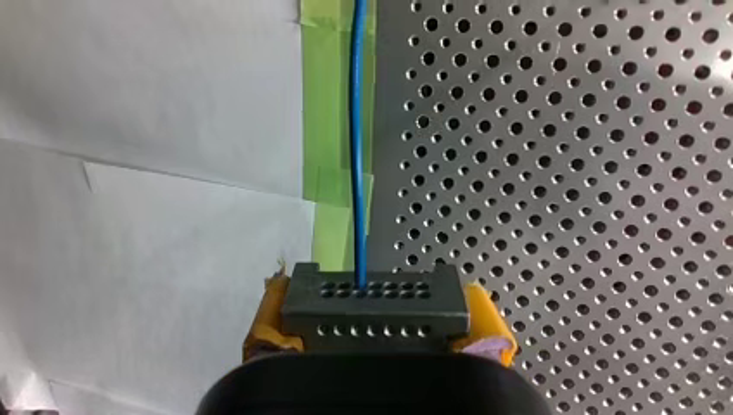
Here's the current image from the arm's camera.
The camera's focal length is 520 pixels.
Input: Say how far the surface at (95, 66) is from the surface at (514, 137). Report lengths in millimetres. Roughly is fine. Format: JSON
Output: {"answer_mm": 312}
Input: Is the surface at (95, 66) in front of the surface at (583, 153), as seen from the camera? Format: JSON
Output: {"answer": false}
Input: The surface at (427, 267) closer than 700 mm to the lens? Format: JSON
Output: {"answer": true}
